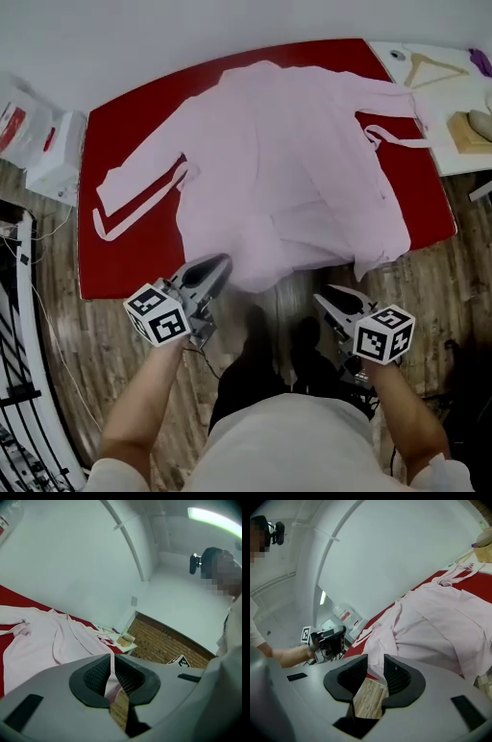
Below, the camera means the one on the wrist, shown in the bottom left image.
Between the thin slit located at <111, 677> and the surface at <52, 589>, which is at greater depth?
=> The surface at <52, 589>.
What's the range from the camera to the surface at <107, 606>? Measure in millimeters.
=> ~1108 millimeters.
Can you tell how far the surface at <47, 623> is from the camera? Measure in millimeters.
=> ~287 millimeters.
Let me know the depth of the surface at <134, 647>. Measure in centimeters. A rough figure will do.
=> ~116 centimeters.
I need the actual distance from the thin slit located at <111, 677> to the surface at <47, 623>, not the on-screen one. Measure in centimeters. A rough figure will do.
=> ~45 centimeters.
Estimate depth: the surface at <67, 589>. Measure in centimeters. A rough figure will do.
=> ~55 centimeters.
